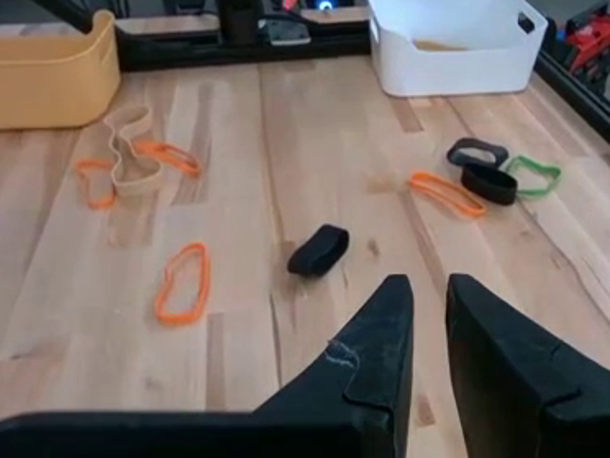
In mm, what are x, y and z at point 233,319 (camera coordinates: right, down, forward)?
(-47, 62, 379)

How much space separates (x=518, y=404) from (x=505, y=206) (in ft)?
1.361

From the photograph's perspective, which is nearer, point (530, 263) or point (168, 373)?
point (168, 373)

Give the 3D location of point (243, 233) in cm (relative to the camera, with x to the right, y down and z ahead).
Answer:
(-4.8, 0.4, 44.5)

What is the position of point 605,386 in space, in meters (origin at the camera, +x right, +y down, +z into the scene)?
(0.036, 0.019, 0.059)

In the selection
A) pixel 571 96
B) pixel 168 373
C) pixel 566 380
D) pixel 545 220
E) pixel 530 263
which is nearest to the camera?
pixel 566 380

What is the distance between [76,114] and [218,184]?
0.189 meters

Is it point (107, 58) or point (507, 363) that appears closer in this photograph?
point (507, 363)

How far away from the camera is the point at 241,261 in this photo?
1.380 feet

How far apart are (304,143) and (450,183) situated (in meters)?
0.156

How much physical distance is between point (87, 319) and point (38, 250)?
92 millimetres

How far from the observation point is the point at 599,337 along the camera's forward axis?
33.8 cm

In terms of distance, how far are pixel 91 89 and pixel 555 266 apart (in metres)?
0.478

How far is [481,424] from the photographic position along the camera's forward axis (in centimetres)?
8.0

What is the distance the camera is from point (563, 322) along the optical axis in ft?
1.150

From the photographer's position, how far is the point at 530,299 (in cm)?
36.8

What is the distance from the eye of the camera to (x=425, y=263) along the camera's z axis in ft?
1.330

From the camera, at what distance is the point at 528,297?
0.370 metres

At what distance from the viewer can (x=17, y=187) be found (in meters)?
0.511

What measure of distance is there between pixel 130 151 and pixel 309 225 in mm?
203

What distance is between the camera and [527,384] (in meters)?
0.062

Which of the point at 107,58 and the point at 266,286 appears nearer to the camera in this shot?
the point at 266,286

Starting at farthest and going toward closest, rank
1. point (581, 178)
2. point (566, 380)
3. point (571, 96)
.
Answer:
point (571, 96)
point (581, 178)
point (566, 380)
